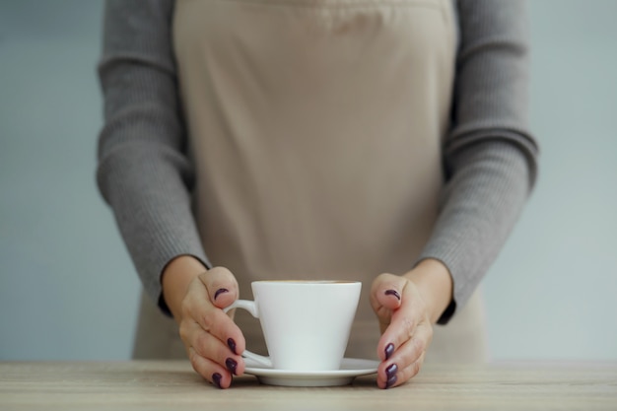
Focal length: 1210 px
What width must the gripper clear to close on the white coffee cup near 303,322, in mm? 81 mm
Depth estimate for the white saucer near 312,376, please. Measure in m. 1.040 m
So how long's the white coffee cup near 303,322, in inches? 4.5 in
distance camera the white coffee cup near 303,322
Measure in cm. 108.7 cm
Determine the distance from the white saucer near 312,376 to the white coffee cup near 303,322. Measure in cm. 6.3 cm
